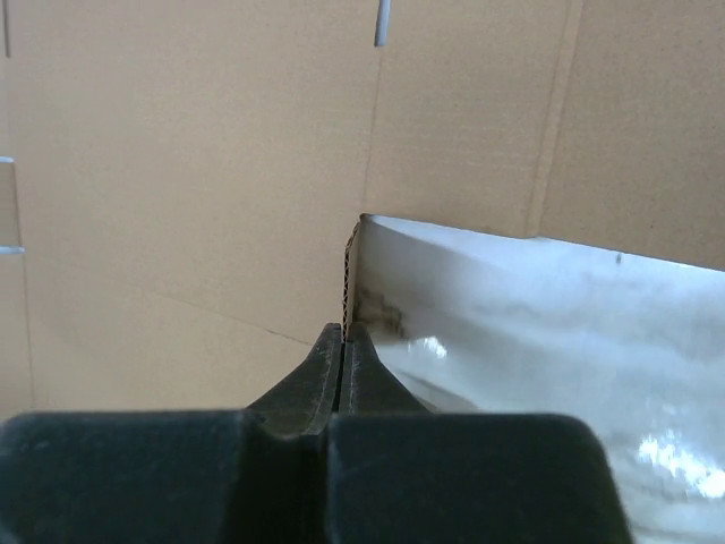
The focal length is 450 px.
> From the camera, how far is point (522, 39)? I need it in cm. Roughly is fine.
14 centimeters
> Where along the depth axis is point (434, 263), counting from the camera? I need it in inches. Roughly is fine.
7 inches
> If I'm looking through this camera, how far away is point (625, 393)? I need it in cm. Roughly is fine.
15 centimeters
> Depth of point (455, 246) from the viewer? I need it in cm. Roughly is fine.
16 centimeters
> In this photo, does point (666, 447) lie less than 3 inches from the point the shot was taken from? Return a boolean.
false
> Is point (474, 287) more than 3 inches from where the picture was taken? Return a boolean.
true
